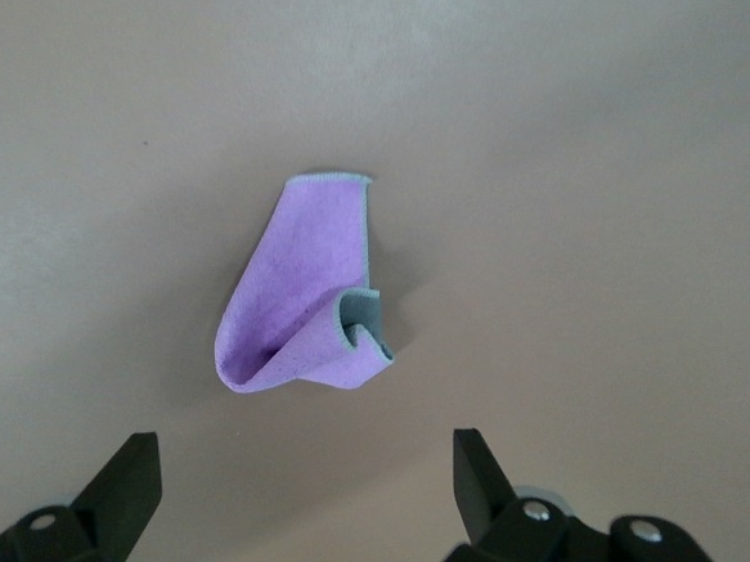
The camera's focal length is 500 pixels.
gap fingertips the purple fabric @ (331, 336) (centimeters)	15
